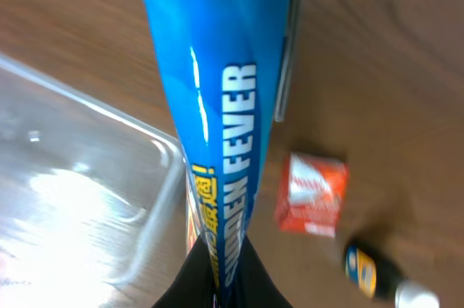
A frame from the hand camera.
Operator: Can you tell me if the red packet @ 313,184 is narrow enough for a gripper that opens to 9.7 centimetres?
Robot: yes
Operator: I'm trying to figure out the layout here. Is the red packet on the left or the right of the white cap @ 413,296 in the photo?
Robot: left
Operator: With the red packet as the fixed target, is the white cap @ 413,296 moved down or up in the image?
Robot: up
